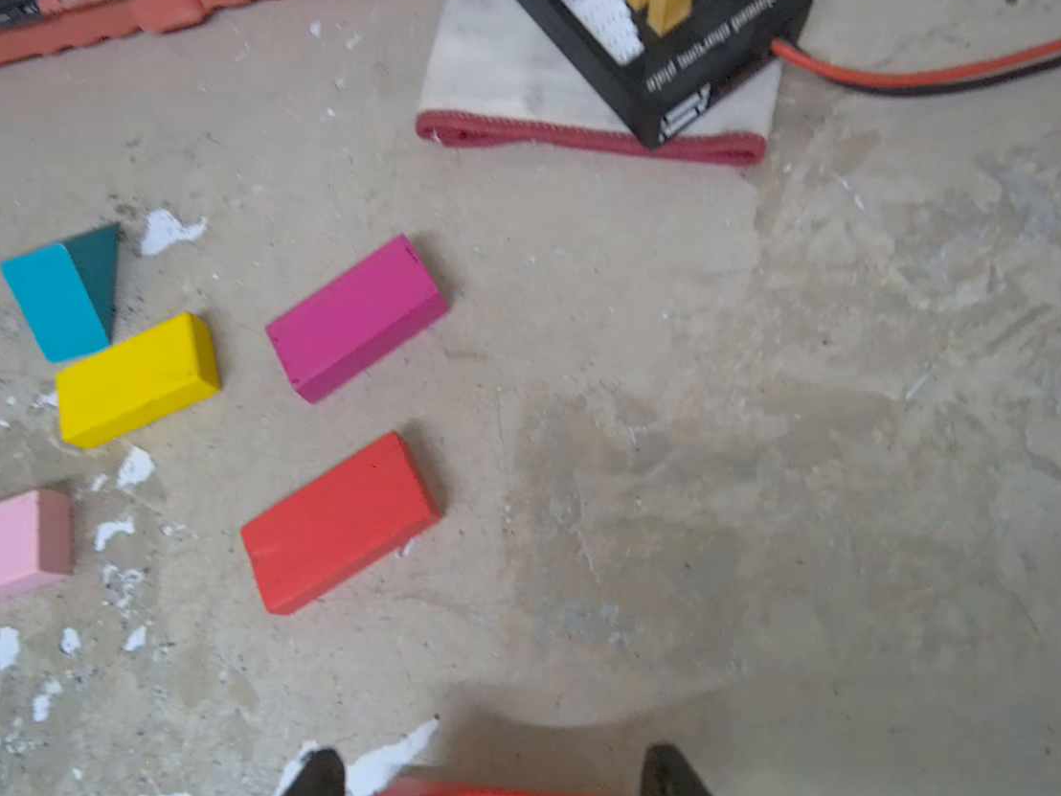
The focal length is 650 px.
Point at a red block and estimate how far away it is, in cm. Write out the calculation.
Position in the image: (364, 507)
Endpoints: (256, 577), (418, 474)
Size in the image = sqrt((418 - 256)^2 + (577 - 474)^2) = 192 px
Actual size ≈ 6.0 cm
Distance = focal length * actual size / size in the image = 650 * 6.0 / 192 = 20.3 cm
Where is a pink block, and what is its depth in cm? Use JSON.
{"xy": [0, 551], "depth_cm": 22.9}
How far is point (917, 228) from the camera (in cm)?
21.2
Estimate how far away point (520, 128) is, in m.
0.242
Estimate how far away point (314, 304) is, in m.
0.234
